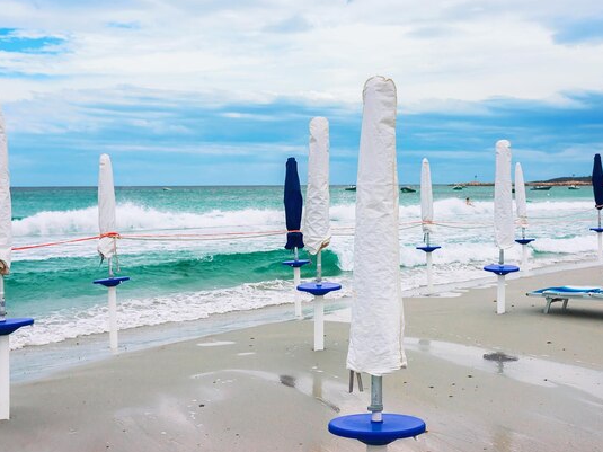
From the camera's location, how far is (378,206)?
12.5ft

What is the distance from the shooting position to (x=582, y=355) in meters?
8.75

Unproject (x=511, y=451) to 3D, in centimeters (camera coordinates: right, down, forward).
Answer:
(175, 188, 560)

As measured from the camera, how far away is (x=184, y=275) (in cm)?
1913

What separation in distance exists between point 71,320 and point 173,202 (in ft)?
223

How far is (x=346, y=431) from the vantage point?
146 inches

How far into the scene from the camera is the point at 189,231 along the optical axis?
3726 centimetres

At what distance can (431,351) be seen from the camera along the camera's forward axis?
9212 mm

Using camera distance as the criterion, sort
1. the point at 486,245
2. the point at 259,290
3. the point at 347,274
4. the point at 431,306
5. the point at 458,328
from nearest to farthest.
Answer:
the point at 458,328 < the point at 431,306 < the point at 259,290 < the point at 347,274 < the point at 486,245

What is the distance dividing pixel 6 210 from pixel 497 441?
204 inches

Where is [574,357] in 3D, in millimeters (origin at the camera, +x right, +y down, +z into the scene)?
(3510, 1697, 8650)

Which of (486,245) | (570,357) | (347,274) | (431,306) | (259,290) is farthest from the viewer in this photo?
(486,245)

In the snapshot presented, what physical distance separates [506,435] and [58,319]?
31.9ft

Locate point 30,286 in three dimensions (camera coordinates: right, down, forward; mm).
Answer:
(-6982, 1571, 17217)

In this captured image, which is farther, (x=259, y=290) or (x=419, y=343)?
(x=259, y=290)

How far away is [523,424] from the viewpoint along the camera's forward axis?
621 cm

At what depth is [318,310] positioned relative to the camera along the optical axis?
9104 millimetres

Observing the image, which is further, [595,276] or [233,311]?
[595,276]

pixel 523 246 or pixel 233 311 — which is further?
pixel 523 246

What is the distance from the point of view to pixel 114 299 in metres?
9.88

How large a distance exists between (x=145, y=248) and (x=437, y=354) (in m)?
19.2

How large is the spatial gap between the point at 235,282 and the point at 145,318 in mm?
5752

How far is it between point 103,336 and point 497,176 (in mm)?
7188
